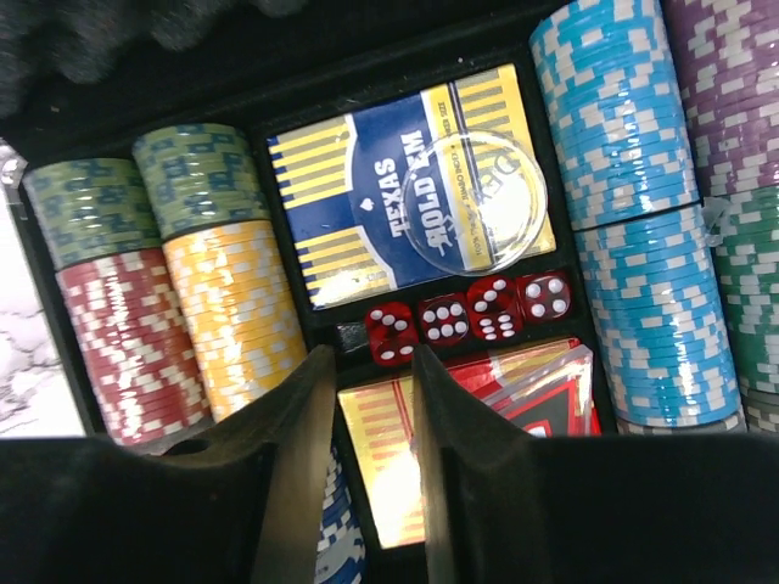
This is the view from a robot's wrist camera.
Query: Not the length, the width: how wide is the small red die @ (393,337)?
Result: 1.7 centimetres.
Query: Please report the distance between the lens and the small red die @ (393,337).
1: 7.4 centimetres 2: 17.7 centimetres 3: 4.8 centimetres 4: 11.4 centimetres
Result: 2: 17.7 centimetres
